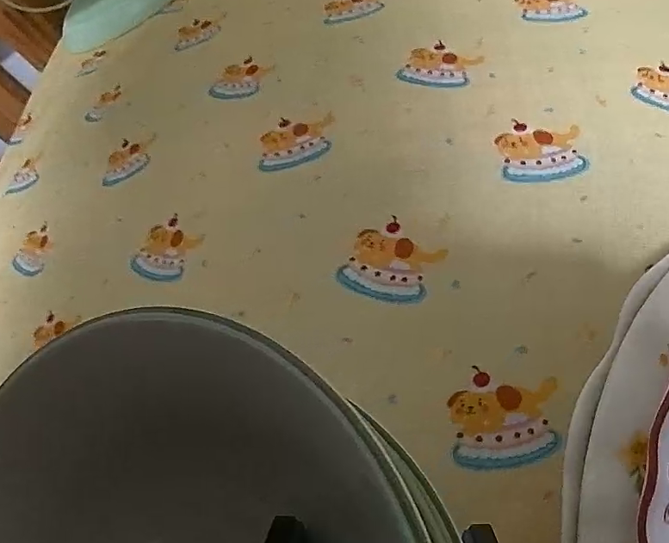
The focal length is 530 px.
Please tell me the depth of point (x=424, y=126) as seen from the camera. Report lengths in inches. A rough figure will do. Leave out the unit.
9
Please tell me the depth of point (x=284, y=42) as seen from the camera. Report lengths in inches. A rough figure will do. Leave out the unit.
12
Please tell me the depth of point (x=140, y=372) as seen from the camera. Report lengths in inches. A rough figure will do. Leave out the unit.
4
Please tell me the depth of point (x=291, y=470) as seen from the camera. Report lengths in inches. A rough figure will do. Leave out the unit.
4
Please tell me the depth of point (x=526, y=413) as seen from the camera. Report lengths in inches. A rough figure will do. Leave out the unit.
7
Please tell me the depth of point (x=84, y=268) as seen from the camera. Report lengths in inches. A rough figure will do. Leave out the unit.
11
